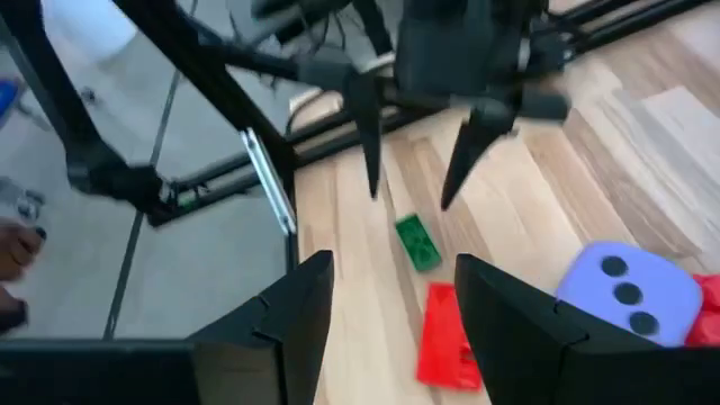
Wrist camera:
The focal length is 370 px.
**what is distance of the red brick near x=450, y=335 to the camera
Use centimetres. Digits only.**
34.0

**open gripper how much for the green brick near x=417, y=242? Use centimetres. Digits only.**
3.2

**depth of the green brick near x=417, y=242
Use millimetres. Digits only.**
415

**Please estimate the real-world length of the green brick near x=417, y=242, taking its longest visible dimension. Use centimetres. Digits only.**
6.9

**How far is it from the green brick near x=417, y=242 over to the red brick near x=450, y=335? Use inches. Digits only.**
4.4

